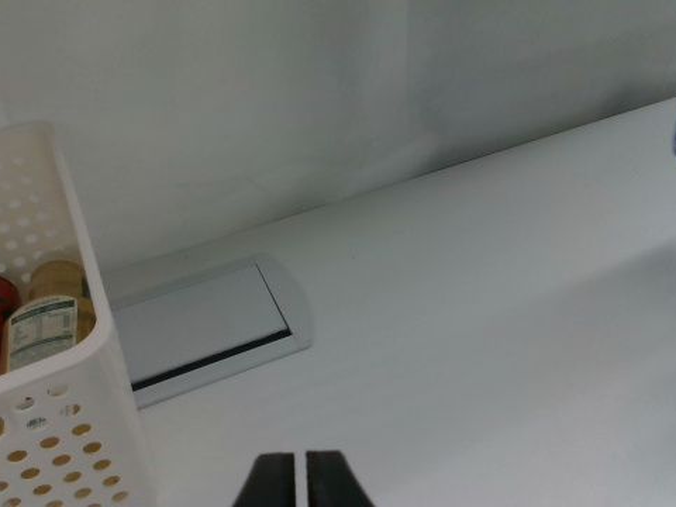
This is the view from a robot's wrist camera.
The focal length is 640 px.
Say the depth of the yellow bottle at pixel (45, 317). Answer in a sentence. Seen from the camera, the yellow bottle at pixel (45, 317) lies at a depth of 15.4 inches.
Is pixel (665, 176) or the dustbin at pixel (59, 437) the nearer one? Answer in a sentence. Comparing pixel (665, 176) with the dustbin at pixel (59, 437), the nearer to the camera is the dustbin at pixel (59, 437).
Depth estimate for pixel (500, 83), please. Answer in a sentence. The camera's distance to pixel (500, 83) comes out to 23.9 inches.
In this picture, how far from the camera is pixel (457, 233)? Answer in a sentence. The z-distance from the camera to pixel (457, 233) is 21.2 inches.
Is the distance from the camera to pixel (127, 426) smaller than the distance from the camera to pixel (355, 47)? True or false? true
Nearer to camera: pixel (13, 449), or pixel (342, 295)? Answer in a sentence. Weighing pixel (13, 449) against pixel (342, 295) for camera distance, the nearer is pixel (13, 449).
